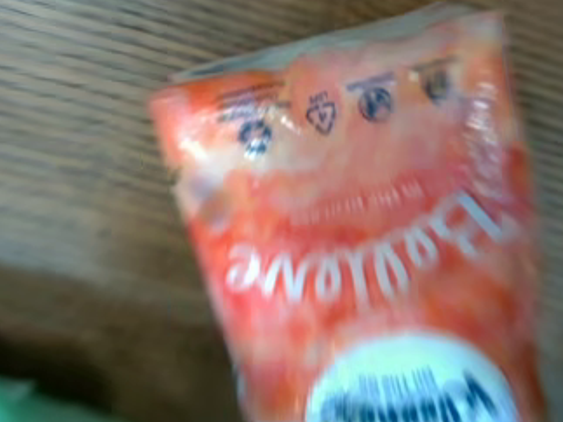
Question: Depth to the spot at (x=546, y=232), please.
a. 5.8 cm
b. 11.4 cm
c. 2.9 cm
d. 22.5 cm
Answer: b

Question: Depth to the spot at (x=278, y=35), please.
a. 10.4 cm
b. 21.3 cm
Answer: a

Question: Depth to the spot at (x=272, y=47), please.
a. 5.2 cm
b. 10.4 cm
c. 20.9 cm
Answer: b

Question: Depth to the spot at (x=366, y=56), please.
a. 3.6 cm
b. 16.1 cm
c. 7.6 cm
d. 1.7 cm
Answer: c

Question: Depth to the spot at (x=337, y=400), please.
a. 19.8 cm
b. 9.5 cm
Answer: b

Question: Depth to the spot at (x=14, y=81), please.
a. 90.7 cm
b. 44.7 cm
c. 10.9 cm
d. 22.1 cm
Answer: c

